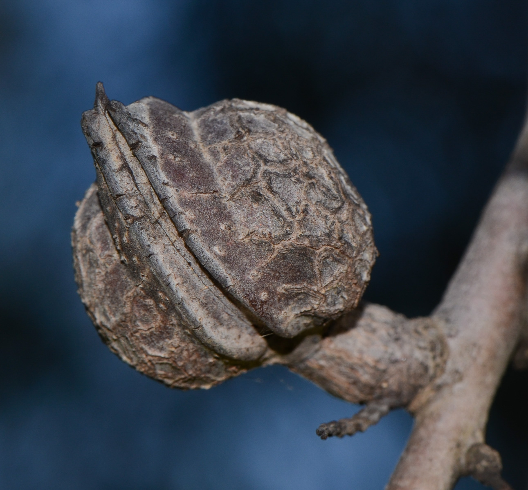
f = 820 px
**Does a 0.04 m opening suffice to grasp the hakea seed pod at (214, 234) across its width?
a) No
b) Yes**
b

